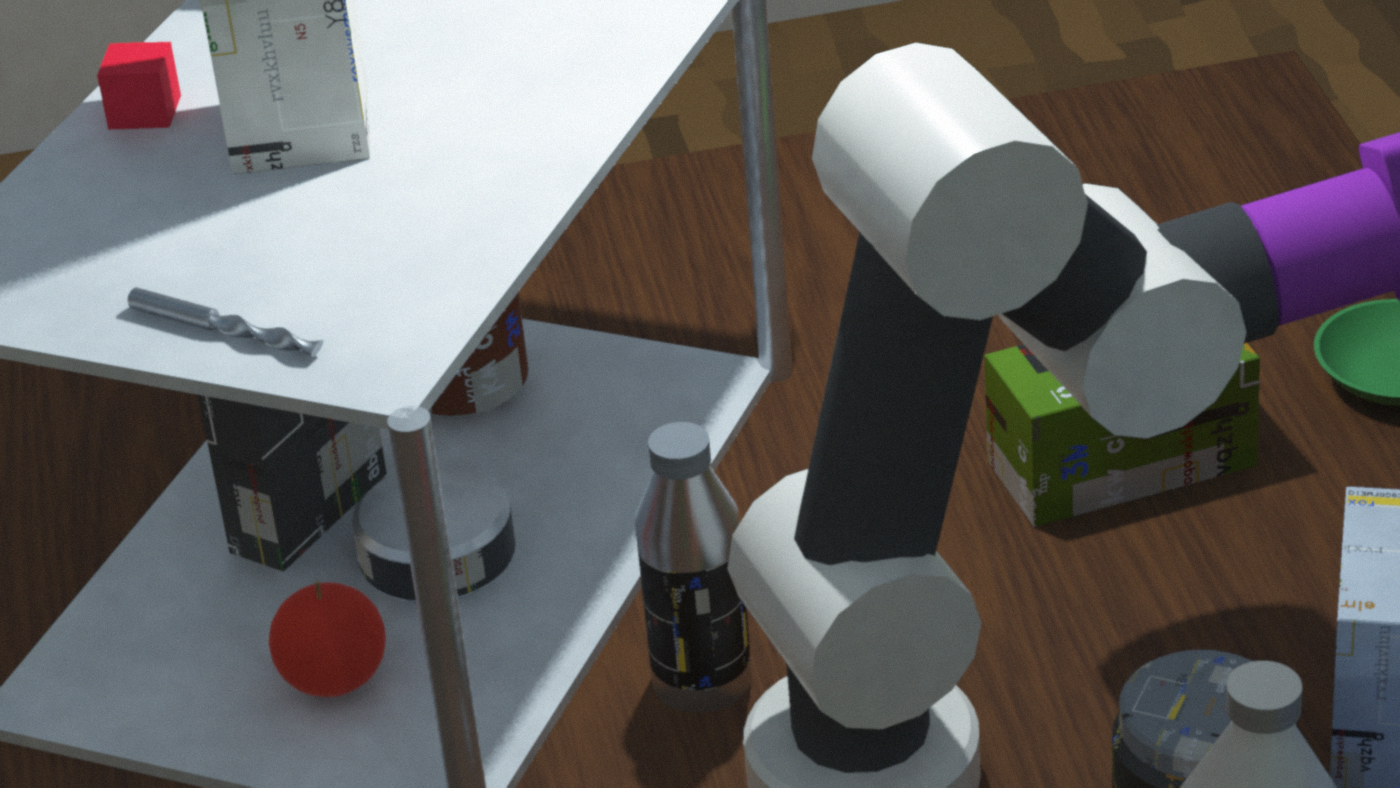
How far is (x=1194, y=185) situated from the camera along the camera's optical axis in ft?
6.736

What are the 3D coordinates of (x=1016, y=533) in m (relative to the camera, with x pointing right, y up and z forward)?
(0.170, -0.075, 1.787)

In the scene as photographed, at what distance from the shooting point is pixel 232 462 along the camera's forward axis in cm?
176.4

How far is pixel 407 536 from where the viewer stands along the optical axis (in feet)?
4.915

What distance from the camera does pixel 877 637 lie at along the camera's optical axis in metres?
1.523

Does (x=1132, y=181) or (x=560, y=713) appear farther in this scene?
(x=1132, y=181)

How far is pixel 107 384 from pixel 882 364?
656 millimetres

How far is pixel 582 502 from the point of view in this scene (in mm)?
1824

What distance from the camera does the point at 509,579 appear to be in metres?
1.774

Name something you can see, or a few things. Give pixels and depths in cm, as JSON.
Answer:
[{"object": "bottle", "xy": [690, 576], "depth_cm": 163.5}]

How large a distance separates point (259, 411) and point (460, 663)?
256 mm

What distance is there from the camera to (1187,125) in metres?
2.111

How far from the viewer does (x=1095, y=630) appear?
171.6 centimetres

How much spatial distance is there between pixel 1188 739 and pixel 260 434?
543 mm

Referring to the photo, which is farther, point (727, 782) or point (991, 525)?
point (991, 525)

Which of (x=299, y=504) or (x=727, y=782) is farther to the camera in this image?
(x=299, y=504)

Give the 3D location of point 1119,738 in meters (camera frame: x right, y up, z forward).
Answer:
(0.188, -0.155, 1.489)

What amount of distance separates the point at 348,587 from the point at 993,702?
0.334 m
